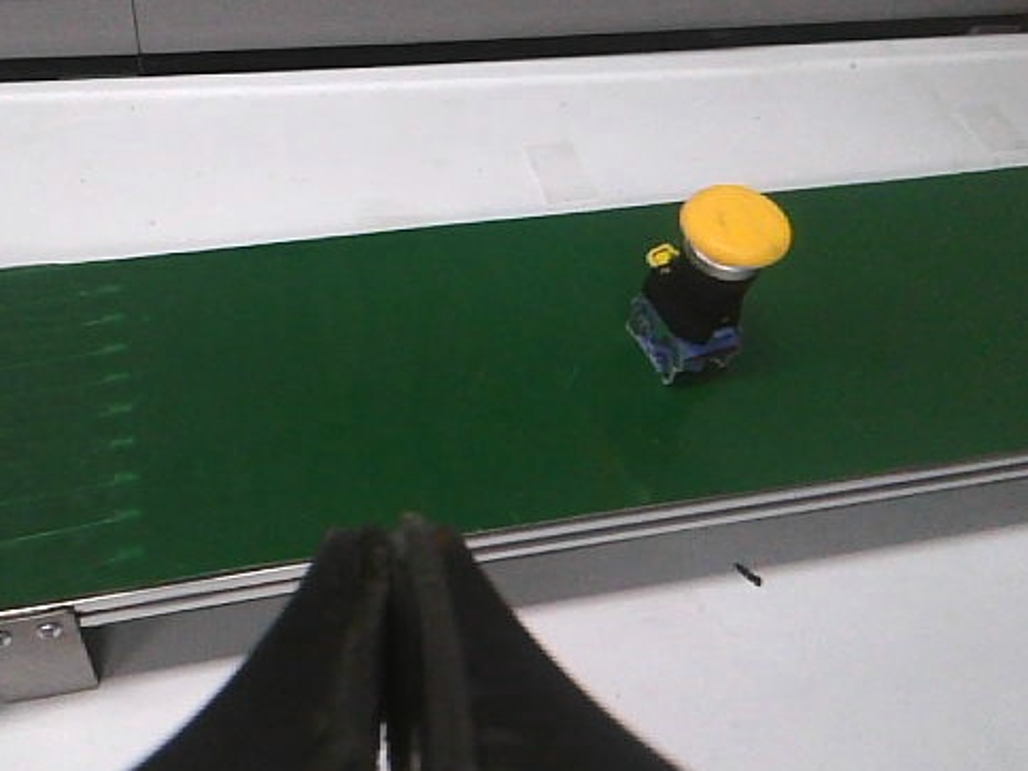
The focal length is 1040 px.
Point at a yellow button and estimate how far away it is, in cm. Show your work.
Location: (733, 226)
Endpoints: (682, 226), (789, 226)
Apparent span = 789 − 682 = 107 px
Real span ≈ 3.7 cm
Depth = focal length × real span / apparent span = 1040 × 3.7 / 107 = 36.0 cm
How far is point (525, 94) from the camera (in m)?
0.617
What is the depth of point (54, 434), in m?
0.374
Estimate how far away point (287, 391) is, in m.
0.393
